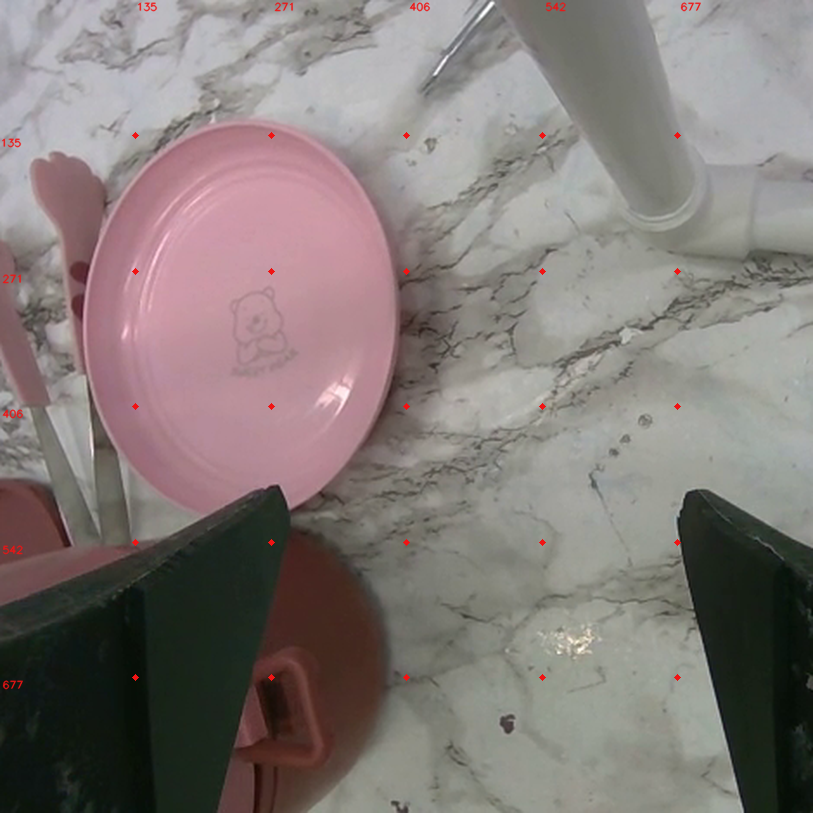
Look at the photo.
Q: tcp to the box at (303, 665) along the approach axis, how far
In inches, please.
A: 0.5 inches
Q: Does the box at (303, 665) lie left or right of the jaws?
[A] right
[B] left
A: B
